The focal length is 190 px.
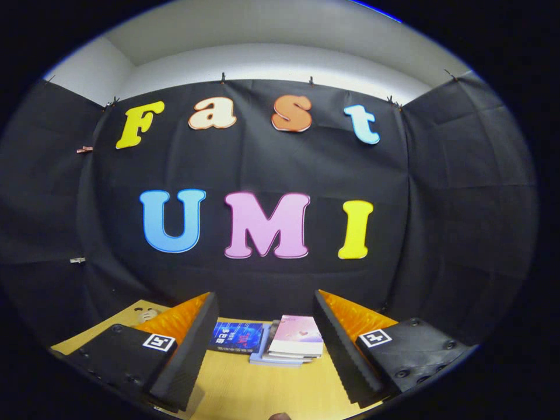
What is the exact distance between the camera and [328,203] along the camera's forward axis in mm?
833

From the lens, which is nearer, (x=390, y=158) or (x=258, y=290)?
(x=258, y=290)

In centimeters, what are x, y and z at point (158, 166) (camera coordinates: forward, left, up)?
(77.8, 58.8, 25.2)

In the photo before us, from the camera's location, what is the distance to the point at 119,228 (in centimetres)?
73.6

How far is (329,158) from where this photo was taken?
2.807 feet

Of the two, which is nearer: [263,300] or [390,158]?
[263,300]

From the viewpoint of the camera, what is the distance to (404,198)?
0.884 meters

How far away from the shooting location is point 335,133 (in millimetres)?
865

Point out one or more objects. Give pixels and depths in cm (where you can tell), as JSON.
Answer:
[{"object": "flat blue book", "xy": [237, 338], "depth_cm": 48.7}, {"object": "matte black cloth", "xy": [261, 169], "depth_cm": 81.7}, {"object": "table", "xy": [244, 390]}]

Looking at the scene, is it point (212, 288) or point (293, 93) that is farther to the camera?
point (293, 93)

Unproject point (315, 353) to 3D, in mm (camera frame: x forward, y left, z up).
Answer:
(379, -111, -452)

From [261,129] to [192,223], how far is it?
584 mm

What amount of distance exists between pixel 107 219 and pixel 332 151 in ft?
4.103

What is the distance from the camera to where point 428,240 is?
769mm

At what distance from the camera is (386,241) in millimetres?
856

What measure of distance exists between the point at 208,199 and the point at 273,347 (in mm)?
699

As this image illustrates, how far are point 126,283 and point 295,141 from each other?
1.231 metres

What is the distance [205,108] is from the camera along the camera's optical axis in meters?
0.824
